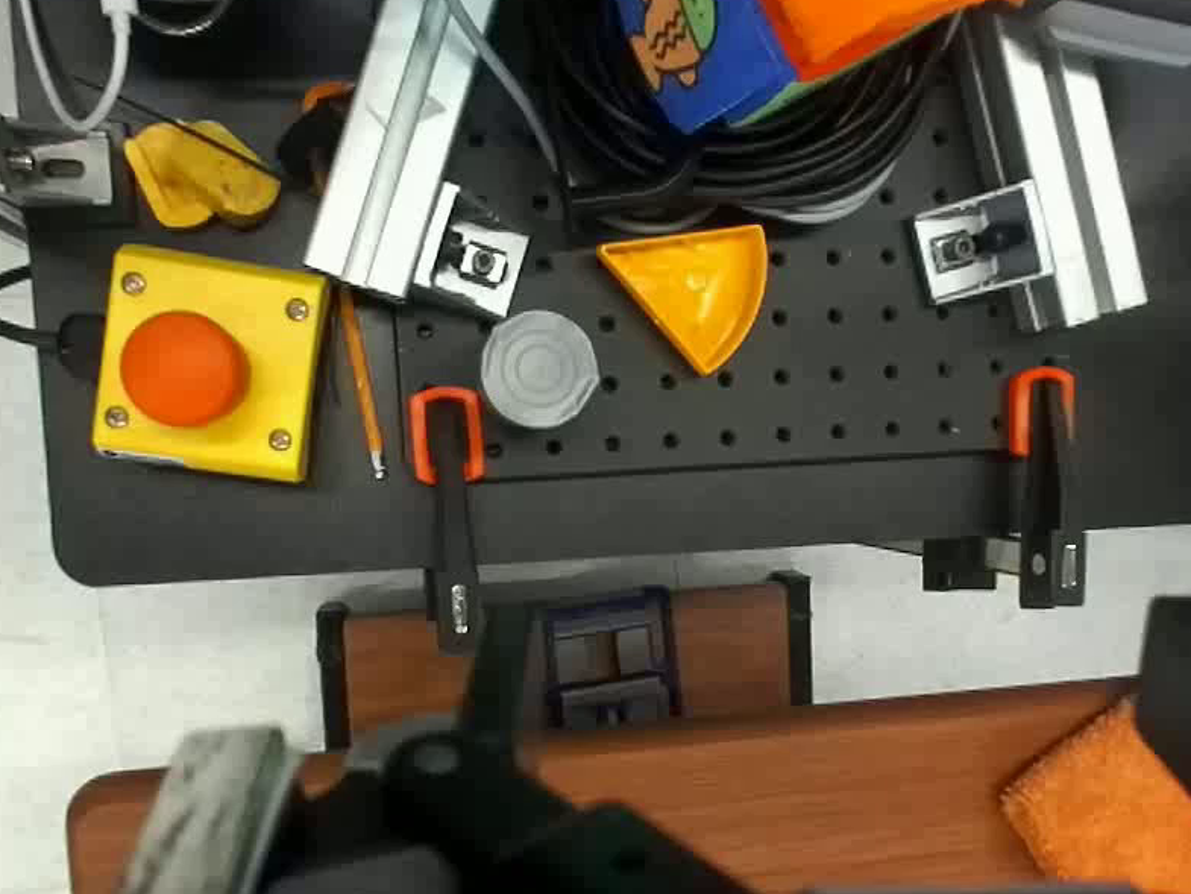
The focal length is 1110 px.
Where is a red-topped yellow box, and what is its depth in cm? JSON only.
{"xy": [220, 357], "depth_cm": 36.8}
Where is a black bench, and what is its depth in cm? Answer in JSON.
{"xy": [736, 509], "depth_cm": 50.0}
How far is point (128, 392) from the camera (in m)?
0.361
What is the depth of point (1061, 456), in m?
0.494
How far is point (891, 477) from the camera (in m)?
0.509
